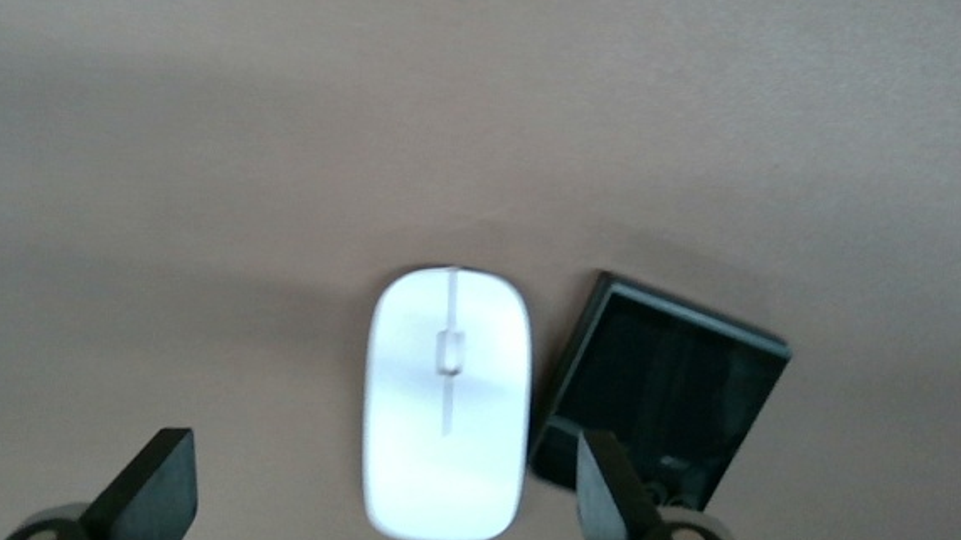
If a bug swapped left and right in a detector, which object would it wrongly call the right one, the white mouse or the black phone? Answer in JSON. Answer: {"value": "the white mouse"}
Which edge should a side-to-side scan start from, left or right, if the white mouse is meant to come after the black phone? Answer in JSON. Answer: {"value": "right"}
